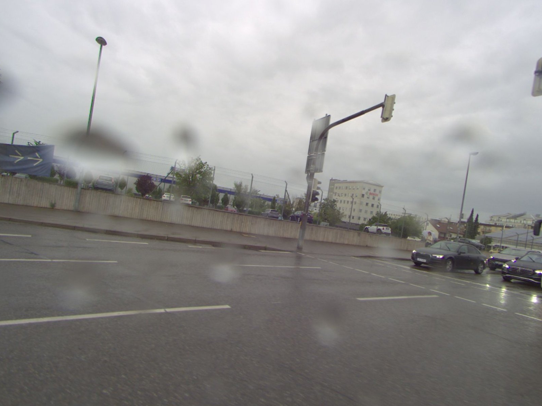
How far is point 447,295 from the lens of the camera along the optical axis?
867cm

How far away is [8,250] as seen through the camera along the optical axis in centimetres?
705

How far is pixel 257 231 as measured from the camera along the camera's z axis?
17.6 metres

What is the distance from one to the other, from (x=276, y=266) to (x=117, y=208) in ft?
33.9

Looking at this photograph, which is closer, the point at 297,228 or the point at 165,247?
the point at 165,247

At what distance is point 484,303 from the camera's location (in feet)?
27.0

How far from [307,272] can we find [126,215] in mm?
10783

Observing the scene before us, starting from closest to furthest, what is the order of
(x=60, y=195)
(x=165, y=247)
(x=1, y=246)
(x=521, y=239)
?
(x=1, y=246)
(x=165, y=247)
(x=60, y=195)
(x=521, y=239)

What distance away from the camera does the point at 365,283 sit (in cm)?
875

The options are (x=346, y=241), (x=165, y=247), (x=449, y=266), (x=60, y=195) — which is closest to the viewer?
(x=165, y=247)

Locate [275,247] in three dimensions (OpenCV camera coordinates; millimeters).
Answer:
(235, 1852, 14530)

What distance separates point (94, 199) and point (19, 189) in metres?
3.38

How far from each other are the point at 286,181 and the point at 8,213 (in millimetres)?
12119

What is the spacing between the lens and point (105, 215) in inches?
649

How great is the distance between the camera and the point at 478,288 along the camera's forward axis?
10.7m

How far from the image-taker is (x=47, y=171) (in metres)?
16.6

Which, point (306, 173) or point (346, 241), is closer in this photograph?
point (306, 173)

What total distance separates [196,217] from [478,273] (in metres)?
14.5

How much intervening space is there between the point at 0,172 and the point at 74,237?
9765 millimetres

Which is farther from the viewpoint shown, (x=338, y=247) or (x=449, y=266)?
(x=338, y=247)

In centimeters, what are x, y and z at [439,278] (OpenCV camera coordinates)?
(628, 272, 1208)

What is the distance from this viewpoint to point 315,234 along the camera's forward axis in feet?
63.4

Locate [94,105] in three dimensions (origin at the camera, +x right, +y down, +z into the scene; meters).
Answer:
(-8.38, -4.46, 16.46)
